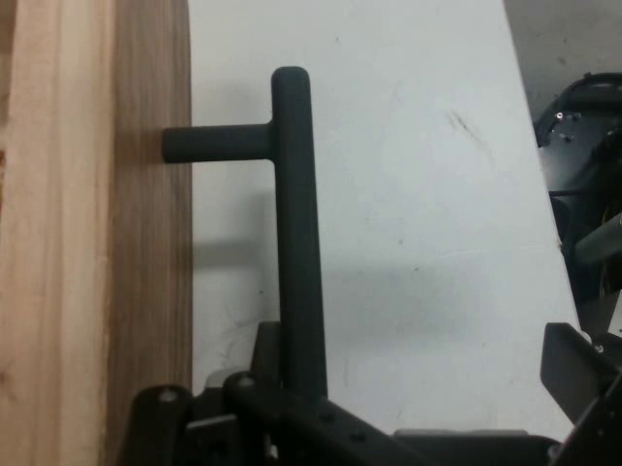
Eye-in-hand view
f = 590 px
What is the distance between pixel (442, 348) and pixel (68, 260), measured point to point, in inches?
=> around 7.4 inches
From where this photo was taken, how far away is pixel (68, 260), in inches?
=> around 4.9 inches
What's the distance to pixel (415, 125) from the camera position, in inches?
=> around 11.8 inches
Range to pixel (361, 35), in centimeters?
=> around 31.3 centimeters
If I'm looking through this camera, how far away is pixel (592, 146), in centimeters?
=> around 75.1 centimeters
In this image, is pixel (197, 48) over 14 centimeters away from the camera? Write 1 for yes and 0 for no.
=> 1
